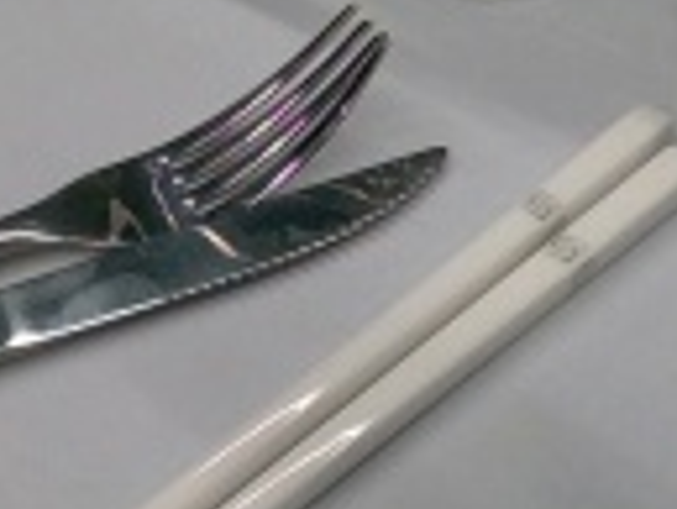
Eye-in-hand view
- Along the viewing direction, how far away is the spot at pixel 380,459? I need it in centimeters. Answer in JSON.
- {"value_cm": 16.3}
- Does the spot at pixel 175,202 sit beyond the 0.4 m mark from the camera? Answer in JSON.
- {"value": false}
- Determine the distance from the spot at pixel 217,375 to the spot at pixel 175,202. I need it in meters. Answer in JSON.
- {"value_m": 0.036}
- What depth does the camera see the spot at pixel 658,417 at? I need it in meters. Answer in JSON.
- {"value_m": 0.168}
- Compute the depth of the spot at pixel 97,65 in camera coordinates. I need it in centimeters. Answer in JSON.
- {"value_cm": 22.7}
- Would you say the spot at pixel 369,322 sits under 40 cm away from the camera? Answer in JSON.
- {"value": true}
